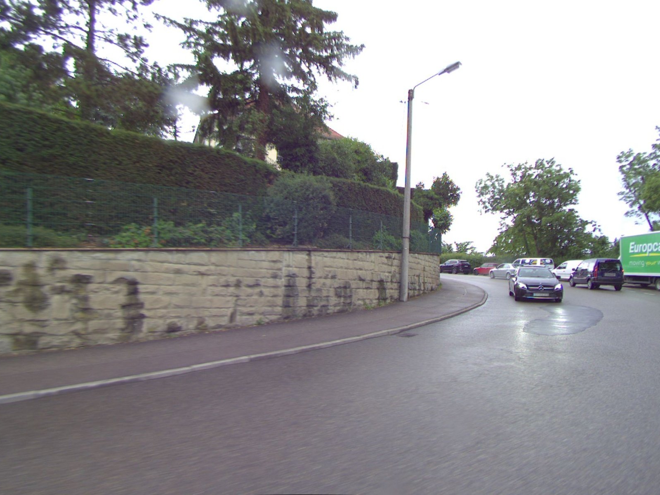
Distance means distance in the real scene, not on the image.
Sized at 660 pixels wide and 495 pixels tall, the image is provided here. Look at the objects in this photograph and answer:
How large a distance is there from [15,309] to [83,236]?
1.82 m

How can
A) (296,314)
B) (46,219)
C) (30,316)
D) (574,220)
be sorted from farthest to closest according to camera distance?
(574,220), (296,314), (46,219), (30,316)

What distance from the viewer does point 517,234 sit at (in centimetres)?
5330

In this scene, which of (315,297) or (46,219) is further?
(315,297)

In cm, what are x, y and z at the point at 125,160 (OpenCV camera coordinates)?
(-433, -176, 836)

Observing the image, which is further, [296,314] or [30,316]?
[296,314]

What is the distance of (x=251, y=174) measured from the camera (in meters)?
10.7

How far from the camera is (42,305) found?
6.83 m

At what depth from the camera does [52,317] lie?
22.7ft

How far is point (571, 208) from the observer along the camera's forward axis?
4742 centimetres

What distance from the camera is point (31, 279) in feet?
22.2

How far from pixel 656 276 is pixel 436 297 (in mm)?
16944

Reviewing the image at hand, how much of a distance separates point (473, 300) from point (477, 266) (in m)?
33.7

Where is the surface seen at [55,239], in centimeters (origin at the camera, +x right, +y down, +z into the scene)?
(-516, -14, 734)

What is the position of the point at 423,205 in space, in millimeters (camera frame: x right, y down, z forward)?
(5074, -2229, 22592)

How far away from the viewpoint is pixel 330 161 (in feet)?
51.0

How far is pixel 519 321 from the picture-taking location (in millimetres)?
11439

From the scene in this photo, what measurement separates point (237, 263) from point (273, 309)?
5.32ft

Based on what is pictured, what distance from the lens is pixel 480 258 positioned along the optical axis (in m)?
53.2

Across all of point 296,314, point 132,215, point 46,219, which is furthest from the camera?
point 296,314

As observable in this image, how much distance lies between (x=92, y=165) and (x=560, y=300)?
56.4 ft

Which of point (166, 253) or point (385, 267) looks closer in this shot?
point (166, 253)

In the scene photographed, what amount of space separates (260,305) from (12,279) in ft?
16.6
